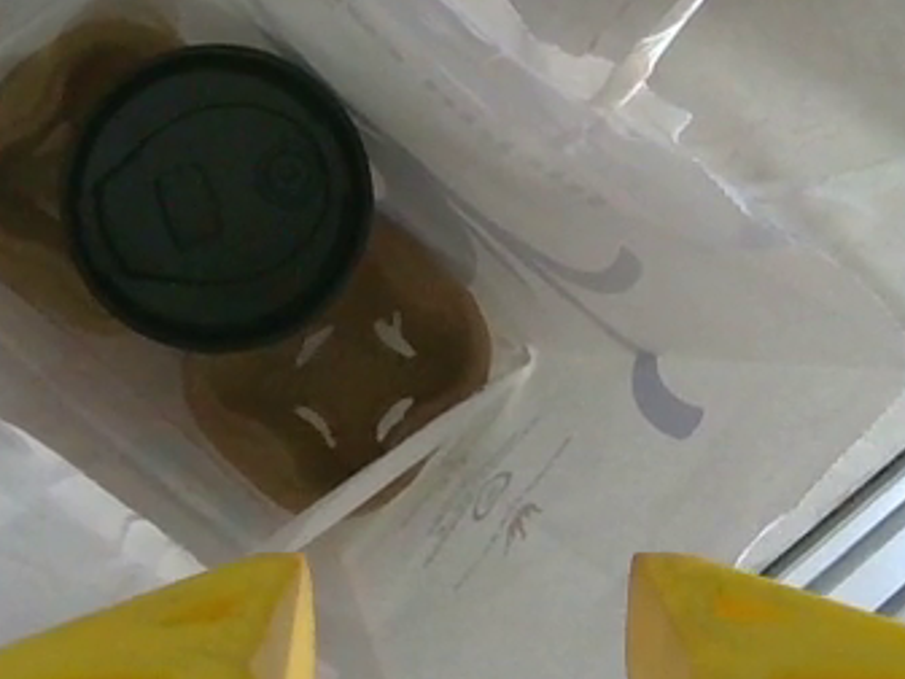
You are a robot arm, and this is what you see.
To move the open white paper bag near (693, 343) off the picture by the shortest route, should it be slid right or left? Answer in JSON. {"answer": "right"}
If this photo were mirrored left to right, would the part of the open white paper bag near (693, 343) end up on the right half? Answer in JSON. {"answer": "no"}
